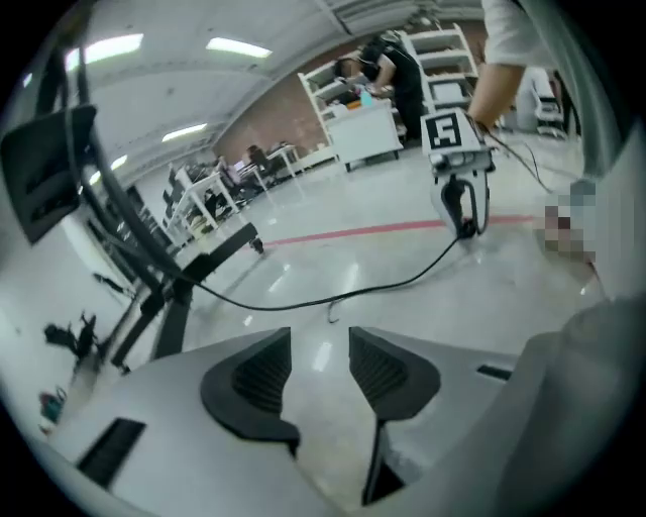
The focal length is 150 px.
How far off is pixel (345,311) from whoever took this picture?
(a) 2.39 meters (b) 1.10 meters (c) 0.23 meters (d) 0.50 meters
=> (c) 0.23 meters
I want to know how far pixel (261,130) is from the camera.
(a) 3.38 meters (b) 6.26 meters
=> (a) 3.38 meters
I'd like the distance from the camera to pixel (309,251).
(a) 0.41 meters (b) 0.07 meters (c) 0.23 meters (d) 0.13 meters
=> (a) 0.41 meters
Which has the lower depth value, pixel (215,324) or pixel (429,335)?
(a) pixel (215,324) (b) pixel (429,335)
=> (b) pixel (429,335)
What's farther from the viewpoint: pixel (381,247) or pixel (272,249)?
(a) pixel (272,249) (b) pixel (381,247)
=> (a) pixel (272,249)
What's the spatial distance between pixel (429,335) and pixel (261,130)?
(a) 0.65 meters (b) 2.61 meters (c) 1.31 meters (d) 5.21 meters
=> (d) 5.21 meters
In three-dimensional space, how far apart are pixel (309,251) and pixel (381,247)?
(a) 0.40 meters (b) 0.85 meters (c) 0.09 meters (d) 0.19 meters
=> (d) 0.19 meters
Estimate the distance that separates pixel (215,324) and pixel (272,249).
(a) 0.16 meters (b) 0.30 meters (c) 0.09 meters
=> (b) 0.30 meters
